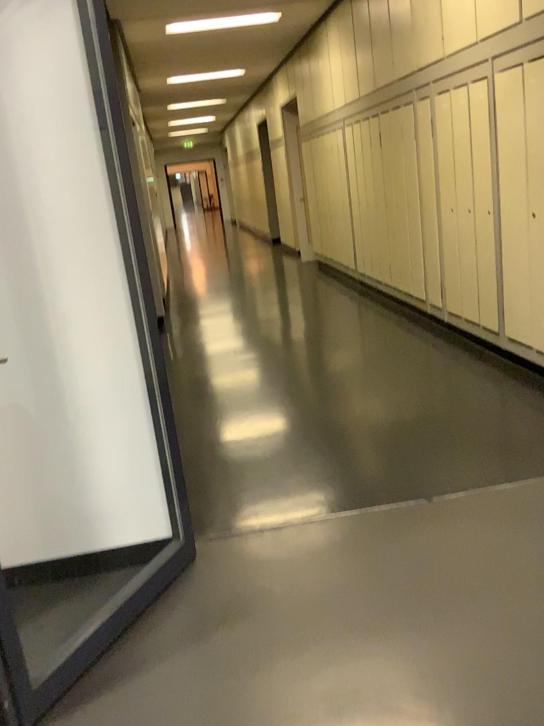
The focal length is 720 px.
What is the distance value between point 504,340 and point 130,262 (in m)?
2.91

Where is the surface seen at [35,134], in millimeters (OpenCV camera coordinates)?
(-787, -762, 2389)

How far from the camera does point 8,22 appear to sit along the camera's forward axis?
7.54ft

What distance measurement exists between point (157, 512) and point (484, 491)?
1.37 metres

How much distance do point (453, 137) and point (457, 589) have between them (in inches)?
131

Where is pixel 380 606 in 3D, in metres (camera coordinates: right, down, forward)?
(0.35, 0.80, 2.34)

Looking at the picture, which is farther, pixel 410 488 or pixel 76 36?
pixel 410 488

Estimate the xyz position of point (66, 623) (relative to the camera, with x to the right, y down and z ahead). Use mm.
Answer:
(-673, 852, 2334)

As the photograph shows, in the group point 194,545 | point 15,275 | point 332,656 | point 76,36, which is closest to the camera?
point 332,656

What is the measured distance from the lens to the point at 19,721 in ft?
6.37

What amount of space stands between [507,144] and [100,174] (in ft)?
8.78

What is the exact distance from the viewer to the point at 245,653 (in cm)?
218

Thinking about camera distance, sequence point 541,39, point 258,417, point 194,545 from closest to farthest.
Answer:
point 194,545 → point 541,39 → point 258,417

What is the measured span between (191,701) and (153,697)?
11 centimetres

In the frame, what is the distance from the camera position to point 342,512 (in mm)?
2998

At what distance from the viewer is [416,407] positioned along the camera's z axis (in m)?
4.15

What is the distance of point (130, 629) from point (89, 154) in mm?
1603

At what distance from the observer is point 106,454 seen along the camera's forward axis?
8.80 feet

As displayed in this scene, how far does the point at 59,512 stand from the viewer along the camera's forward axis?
8.88ft

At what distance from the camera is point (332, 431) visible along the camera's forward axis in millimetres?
3988

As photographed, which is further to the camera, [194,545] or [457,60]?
[457,60]

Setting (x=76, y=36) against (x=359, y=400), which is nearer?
(x=76, y=36)

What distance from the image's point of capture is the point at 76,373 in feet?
8.51
